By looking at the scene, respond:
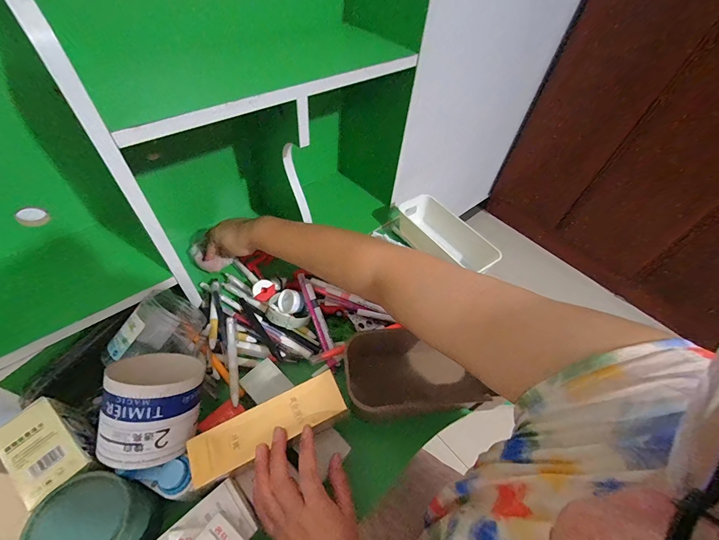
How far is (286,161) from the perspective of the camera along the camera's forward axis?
0.522m

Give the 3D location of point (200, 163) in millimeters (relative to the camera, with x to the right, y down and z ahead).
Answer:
(-283, -189, 571)

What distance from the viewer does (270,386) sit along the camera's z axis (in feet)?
1.375

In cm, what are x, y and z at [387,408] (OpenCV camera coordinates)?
(3.5, 16.9, 39.3)

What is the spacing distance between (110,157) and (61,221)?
268mm

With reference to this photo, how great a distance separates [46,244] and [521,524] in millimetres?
687

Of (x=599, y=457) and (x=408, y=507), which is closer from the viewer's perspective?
(x=599, y=457)

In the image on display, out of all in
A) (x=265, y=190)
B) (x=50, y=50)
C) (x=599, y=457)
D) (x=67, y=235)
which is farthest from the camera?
(x=265, y=190)

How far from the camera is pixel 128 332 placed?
1.319 feet

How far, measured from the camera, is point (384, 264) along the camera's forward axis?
359 millimetres

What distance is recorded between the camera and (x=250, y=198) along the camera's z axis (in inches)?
26.43

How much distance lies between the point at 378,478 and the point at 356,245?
41.2 cm

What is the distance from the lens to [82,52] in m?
0.529

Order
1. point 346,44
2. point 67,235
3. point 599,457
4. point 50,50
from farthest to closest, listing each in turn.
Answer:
point 346,44 → point 67,235 → point 50,50 → point 599,457

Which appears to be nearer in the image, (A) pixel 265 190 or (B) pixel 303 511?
(B) pixel 303 511

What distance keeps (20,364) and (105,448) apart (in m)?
0.181

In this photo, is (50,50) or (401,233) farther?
(401,233)

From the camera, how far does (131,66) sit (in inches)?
22.64

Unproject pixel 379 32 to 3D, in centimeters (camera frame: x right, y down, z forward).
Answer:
(3.3, -39.5, 53.4)

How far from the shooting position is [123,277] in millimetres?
562

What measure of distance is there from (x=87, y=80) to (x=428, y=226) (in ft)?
2.207

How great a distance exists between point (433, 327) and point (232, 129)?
482 millimetres

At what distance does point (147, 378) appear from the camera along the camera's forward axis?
35.8 centimetres
